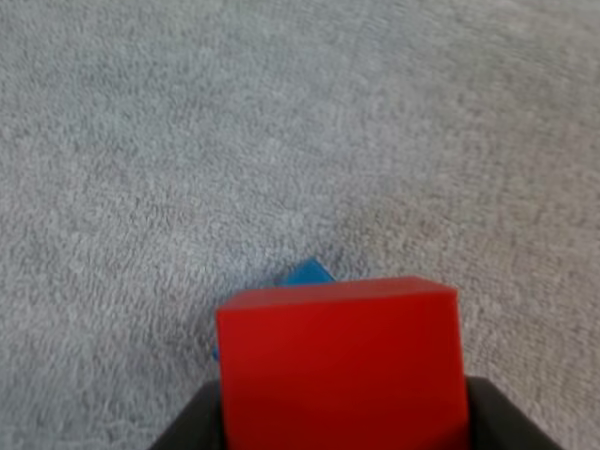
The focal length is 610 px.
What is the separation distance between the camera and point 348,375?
0.308 feet

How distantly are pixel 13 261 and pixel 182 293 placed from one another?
5.5 cm

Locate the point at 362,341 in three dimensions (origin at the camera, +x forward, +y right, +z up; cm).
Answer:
(9.4, 1.0, -1.8)

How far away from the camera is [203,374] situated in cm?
19.3

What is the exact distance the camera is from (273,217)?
0.209 m

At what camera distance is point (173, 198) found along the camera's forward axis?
0.690ft

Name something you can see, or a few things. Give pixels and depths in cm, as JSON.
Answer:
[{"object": "blue cube", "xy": [306, 275], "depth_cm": 17.6}, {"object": "red cube", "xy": [340, 369], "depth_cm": 9.4}]

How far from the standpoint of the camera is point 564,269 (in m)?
0.200

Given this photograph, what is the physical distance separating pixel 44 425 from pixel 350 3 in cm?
17.3

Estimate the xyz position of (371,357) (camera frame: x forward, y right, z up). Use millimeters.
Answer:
(94, 11, -21)

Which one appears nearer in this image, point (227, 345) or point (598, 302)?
point (227, 345)

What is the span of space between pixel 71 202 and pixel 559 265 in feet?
0.538

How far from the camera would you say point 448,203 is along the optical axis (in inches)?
8.29

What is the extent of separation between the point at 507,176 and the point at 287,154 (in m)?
0.075

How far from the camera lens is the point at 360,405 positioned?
0.306 ft

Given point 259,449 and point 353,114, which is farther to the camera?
point 353,114

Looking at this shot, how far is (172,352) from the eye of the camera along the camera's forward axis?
0.197 meters

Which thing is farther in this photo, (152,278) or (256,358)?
(152,278)
